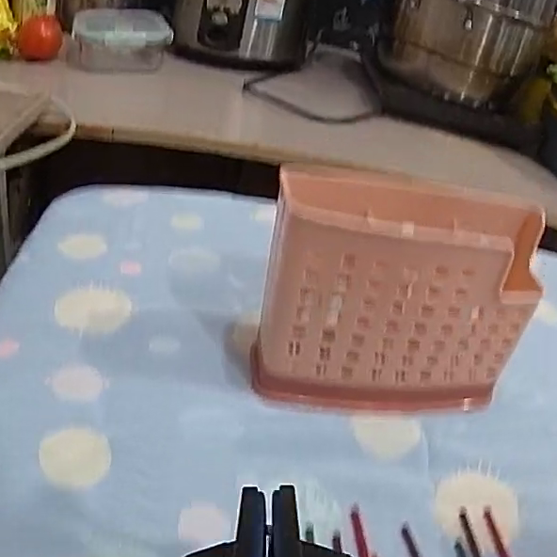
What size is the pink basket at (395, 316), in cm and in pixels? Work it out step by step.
Physical size ≈ 16.0 cm
Opposite edges: (381, 411), (419, 183)
Size in the image = √((419 - 381)² + (411 - 183)²) = 231 px
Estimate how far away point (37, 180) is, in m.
0.76
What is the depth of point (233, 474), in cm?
34.6
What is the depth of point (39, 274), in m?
0.46
